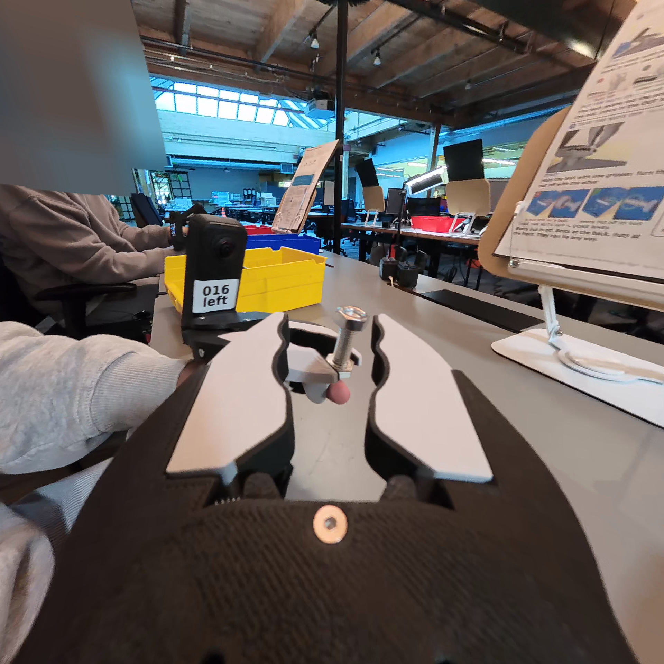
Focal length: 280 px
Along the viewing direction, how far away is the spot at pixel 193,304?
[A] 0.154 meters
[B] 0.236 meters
B
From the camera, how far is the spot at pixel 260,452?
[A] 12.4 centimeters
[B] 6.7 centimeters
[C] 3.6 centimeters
B
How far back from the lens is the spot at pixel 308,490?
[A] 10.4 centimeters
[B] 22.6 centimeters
B
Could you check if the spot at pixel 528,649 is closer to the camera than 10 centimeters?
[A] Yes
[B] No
A
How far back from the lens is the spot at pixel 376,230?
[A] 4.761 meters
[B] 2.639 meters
B
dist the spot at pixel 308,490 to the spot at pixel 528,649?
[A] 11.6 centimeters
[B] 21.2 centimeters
B
